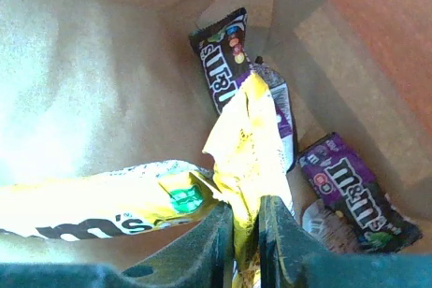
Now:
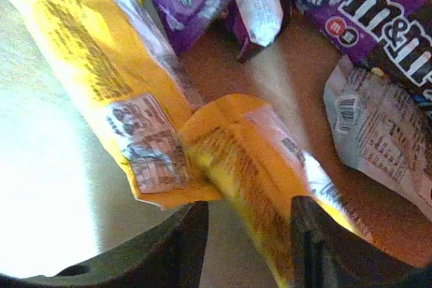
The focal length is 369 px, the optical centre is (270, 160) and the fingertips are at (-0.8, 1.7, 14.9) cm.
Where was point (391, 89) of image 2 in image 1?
[344, 226]
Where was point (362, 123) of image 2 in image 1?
[323, 235]
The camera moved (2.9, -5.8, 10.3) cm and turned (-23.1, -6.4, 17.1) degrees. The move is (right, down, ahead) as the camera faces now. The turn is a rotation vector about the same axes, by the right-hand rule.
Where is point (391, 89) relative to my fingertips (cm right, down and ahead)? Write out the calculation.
In image 1: (344, 226)
Lens distortion: small
With the camera's turn undone = (344, 226) rotated by (23.1, 6.4, -17.1) degrees = (384, 44)
Shift in y = 44 − 89 = -45 px
Pixels from centre = 44 − 160 = -116 px
Depth = (focal length × move down − pixels from centre × move ahead) / shift = (369 × (-5.8) − (-116) × 10.3) / (-45) = (-2140.2 − (-1194.8)) / (-45) = -945.4 / (-45) = 21.0 cm
Right of the camera = (x − centre x) × depth / focal length = (391 − 270) × 21.0 / 369 = 6.9 cm
Down from the camera = (y − centre y) × depth / focal length = (89 − 160) × 21.0 / 369 = -4.0 cm
Offset = (right, down, depth) − fingertips = (6.9, -4.0, 21.0) − (-0.8, 1.7, 14.9) = (7.7, -5.7, 6.1) cm
Would closing now pinch that exact spot? no
